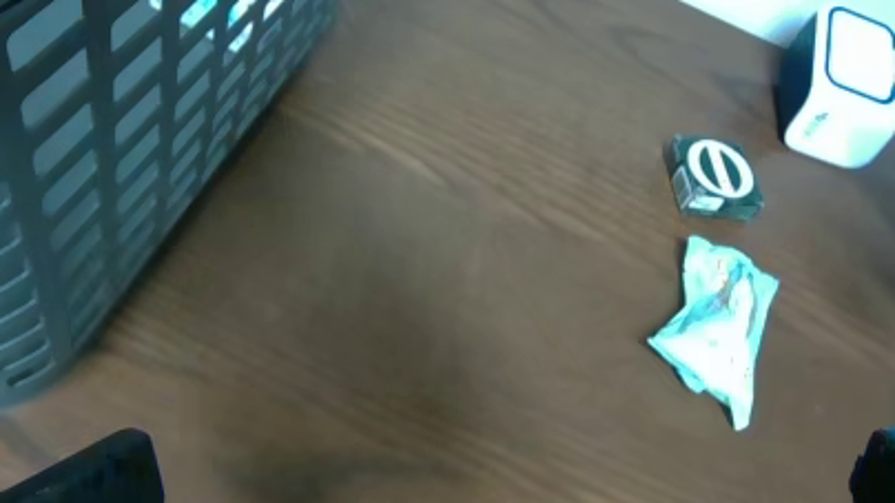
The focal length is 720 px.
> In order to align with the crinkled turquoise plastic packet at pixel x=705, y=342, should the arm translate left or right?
Right
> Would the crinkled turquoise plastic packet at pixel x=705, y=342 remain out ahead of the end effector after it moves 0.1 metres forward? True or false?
True
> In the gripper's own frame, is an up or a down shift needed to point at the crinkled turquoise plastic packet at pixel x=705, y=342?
Down
